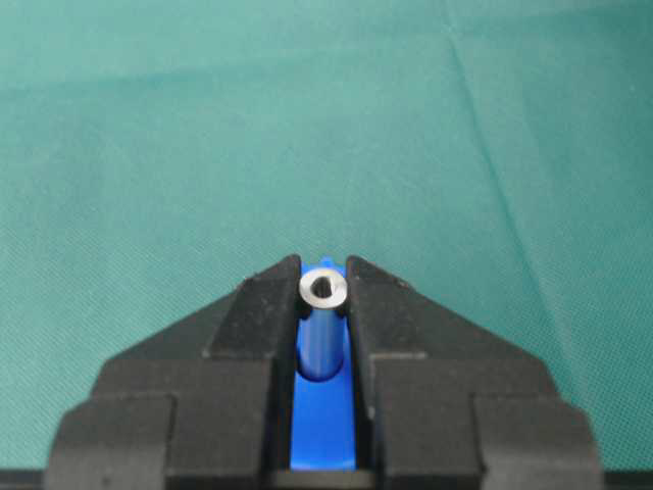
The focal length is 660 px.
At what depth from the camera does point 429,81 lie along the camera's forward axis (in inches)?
11.55

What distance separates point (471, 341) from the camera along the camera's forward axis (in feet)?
0.336

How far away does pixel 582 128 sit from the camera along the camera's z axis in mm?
279

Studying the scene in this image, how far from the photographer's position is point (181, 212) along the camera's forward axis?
261 millimetres

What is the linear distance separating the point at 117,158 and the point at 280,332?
188 millimetres

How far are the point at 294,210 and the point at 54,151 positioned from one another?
10.6 cm

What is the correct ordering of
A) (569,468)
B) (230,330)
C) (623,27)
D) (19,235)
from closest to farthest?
(569,468) < (230,330) < (19,235) < (623,27)

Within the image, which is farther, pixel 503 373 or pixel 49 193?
pixel 49 193

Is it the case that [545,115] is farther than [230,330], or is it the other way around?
[545,115]

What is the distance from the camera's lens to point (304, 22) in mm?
313

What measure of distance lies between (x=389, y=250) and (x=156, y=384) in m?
0.171

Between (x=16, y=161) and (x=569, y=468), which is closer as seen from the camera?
(x=569, y=468)

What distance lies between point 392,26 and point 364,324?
0.229 metres

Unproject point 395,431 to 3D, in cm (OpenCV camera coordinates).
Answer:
(0.9, 2.2, 8.1)

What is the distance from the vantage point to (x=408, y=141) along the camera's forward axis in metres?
0.277

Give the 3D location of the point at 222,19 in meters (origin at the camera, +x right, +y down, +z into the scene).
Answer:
(-0.047, -0.111, 0.314)

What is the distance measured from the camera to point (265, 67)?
299mm

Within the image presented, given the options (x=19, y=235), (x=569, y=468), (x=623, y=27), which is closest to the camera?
(x=569, y=468)

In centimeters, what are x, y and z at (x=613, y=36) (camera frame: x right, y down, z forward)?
(13.5, -10.1, 30.6)

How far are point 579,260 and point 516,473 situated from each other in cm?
18.6

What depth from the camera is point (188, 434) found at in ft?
0.260

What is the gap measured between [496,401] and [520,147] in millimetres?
209

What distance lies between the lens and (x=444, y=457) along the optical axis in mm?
78
